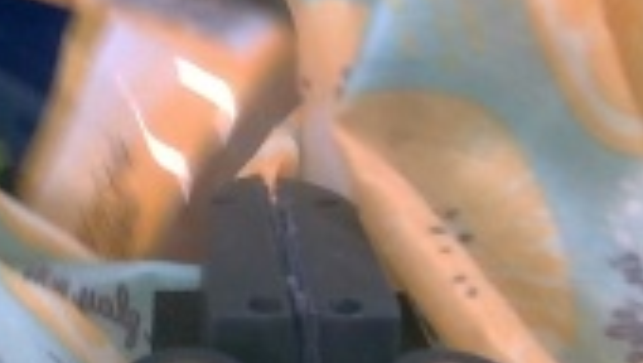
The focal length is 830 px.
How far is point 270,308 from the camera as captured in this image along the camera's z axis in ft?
0.264

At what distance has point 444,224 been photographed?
0.314 ft

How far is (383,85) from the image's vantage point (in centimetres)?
9.7

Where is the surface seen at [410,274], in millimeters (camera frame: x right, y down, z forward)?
(9, 10, 92)

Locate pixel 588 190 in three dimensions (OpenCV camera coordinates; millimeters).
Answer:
(29, 1, 96)

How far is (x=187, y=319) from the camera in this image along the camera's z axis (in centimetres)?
8.5

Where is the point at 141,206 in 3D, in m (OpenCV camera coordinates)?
(-0.024, 0.003, 0.105)

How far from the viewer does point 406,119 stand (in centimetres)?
9.8

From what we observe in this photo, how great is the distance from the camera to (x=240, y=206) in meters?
0.095

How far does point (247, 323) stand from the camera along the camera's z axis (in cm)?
7.8

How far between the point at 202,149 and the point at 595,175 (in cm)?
4.8

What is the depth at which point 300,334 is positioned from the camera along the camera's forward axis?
8.0 centimetres

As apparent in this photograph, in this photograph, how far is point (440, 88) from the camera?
9.7cm
